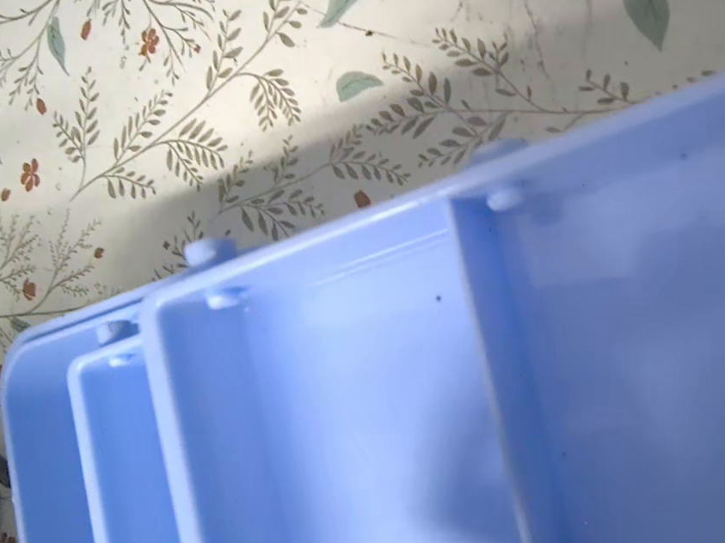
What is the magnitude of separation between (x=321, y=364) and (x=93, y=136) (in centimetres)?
25.3

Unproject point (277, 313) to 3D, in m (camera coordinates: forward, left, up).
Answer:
(0.152, 0.020, -0.010)

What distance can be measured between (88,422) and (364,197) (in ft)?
0.433

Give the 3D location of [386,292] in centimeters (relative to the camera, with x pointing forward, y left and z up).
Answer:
(13.9, -0.7, -0.5)

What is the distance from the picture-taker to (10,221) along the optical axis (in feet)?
1.252

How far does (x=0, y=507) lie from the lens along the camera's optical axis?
385mm

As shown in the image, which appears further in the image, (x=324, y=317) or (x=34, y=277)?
(x=34, y=277)

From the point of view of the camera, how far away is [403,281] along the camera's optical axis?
0.448 feet

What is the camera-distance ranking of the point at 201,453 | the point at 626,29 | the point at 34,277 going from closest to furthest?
the point at 201,453, the point at 626,29, the point at 34,277

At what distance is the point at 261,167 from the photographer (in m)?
0.287

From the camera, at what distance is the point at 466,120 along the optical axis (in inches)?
9.14

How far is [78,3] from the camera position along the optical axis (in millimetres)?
354

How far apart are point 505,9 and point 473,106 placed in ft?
0.123

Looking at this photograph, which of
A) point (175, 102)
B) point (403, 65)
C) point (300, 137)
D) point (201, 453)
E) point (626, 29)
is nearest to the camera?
point (201, 453)

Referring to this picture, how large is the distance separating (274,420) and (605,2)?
177 millimetres

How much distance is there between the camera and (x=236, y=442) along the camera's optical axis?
14.8 cm

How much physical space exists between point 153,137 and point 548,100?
0.205m

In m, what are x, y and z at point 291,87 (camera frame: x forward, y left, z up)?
(0.278, 0.029, 0.079)

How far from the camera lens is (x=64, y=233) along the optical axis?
0.357 metres

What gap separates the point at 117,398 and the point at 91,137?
0.696ft

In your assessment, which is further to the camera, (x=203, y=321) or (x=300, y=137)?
(x=300, y=137)

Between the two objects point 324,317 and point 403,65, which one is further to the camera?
point 403,65

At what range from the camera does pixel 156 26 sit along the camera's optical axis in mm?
323
